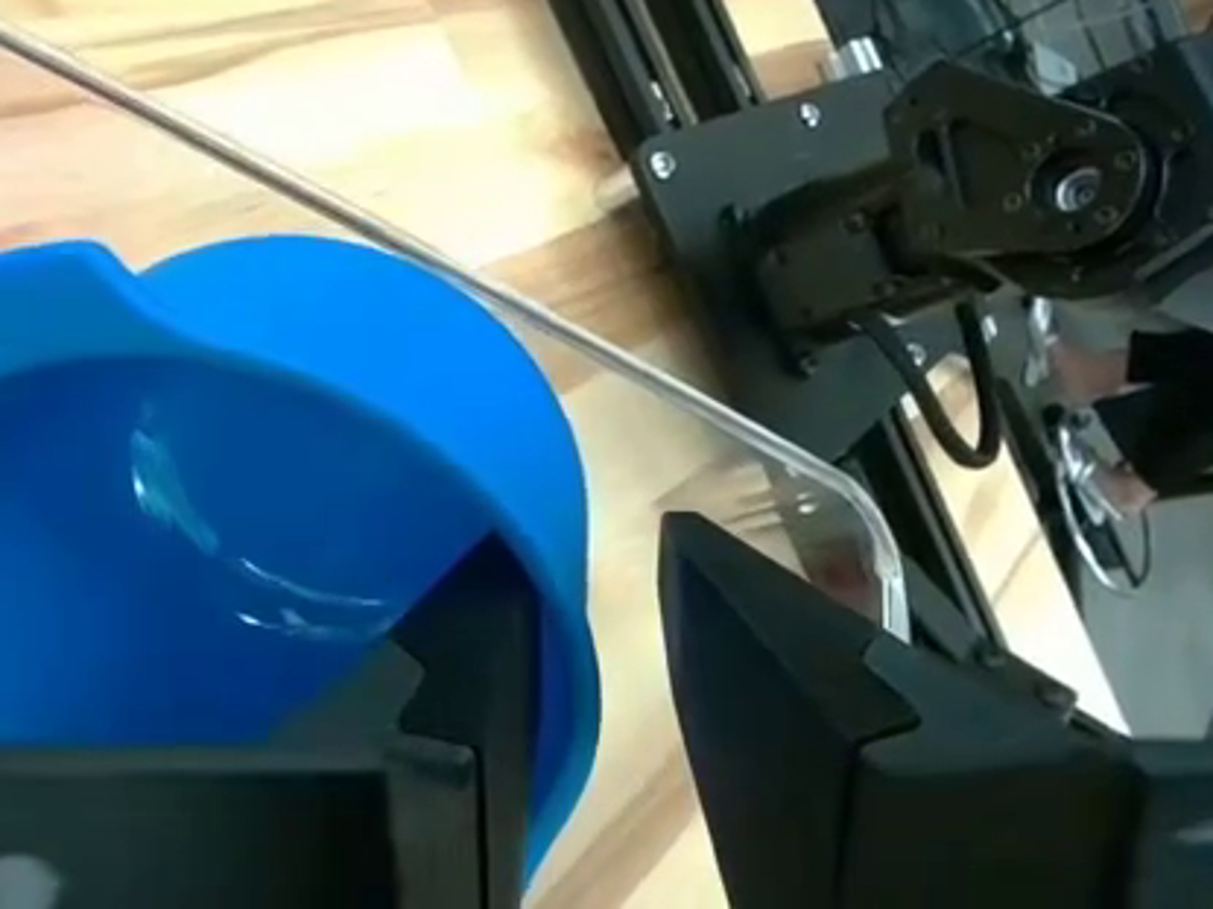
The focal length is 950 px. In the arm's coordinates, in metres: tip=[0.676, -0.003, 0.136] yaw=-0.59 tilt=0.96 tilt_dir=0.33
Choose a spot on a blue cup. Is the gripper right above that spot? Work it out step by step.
Blue cup: pixel (197, 515)
Going straight down, the gripper lands at: (170, 642)
Offset right in the image ≈ -0.030 m (measured parallel to the ground, though from here the point appears right of the landing spot)
Offset up in the image ≈ 0.009 m
Image right, in the arm's axes = (cos(yaw), sin(yaw)) = (cos(-0.59), sin(-0.59)) = (0.831, -0.556)
Image up, in the arm's axes = (-sin(yaw), cos(yaw)) = (0.556, 0.831)
Move = offset right · image right + offset up · image up = -0.030 · (0.831, -0.556) + 0.009 · (0.556, 0.831) = (-0.020, 0.024) m
Goal = tip + move = (0.676, -0.003) + (-0.020, 0.024) = (0.656, 0.021) m
Distance to move = √((-0.020)² + 0.024²) = 0.031 m
Lined up (within 0.02 m)? 0.031 ≥ 0.02, so no
